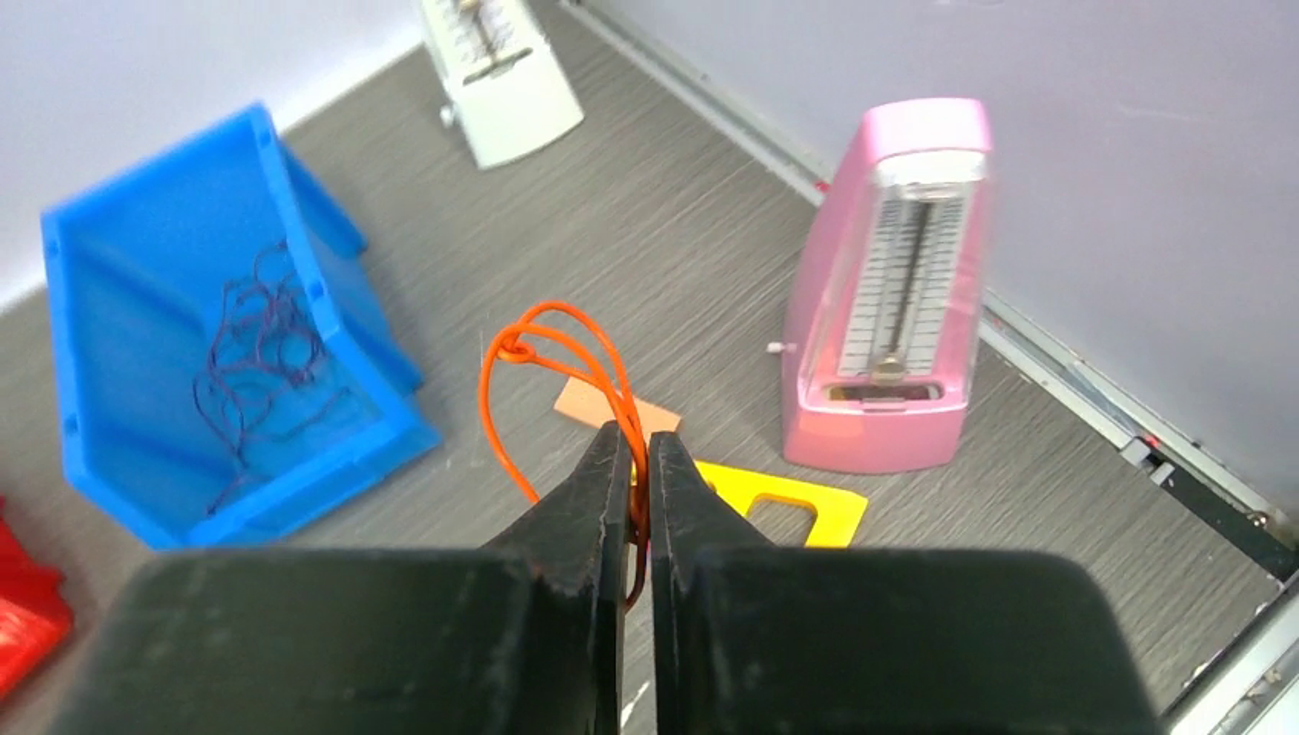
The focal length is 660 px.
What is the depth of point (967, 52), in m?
0.337
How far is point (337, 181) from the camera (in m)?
0.540
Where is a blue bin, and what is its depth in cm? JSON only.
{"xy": [209, 287], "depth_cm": 48.7}
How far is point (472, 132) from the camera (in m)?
0.488
